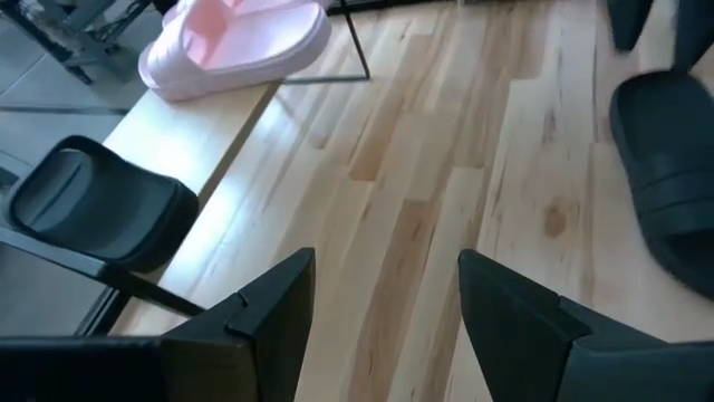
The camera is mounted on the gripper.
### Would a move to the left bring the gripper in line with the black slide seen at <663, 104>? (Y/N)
N

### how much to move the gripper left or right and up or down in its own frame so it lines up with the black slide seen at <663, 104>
Right: 27.0 centimeters, up: 2.9 centimeters.

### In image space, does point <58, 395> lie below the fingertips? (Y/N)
Y.

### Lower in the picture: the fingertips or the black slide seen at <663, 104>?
The fingertips.

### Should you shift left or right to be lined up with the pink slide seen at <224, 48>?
left

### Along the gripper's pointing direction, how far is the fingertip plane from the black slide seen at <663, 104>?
About 24.7 centimeters.

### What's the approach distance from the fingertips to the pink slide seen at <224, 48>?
Approx. 30.8 centimeters.

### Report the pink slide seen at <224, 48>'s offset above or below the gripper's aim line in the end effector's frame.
Up: 8.0 centimeters.

